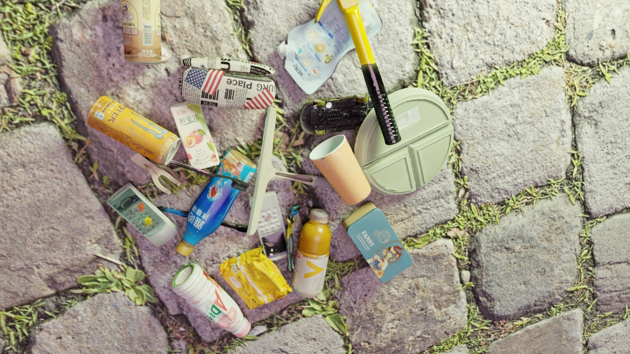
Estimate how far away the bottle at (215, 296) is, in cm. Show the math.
Edges: (178, 271), (249, 330)
Real size across the view ≈ 19.2 cm
Apparent size = √((249 − 178)² + (330 − 271)²) = 92 px
Focal length ≈ 450 px
Distance from the camera = focal length × real size ÷ apparent size = 450 × 19.2 ÷ 92 = 93.9 cm
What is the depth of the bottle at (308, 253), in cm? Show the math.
Edges: (320, 209), (305, 297)
Real size across the view ≈ 18.8 cm
Apparent size = √((320 − 305)² + (297 − 209)²) = 89 px
Distance from the camera = focal length × real size ÷ apparent size = 450 × 18.8 ÷ 89 = 95.1 cm
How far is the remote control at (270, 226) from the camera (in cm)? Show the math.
Edges: (265, 192), (282, 258)
Real size across the view ≈ 14.0 cm
Apparent size = √((282 − 265)² + (258 − 192)²) = 68 px
Distance from the camera = focal length × real size ÷ apparent size = 450 × 14.0 ÷ 68 = 92.6 cm
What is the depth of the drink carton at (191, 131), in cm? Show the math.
Edges: (183, 102), (207, 167)
Real size across the view ≈ 12.6 cm
Apparent size = √((207 − 183)² + (167 − 102)²) = 69 px
Distance from the camera = focal length × real size ÷ apparent size = 450 × 12.6 ÷ 69 = 82.2 cm
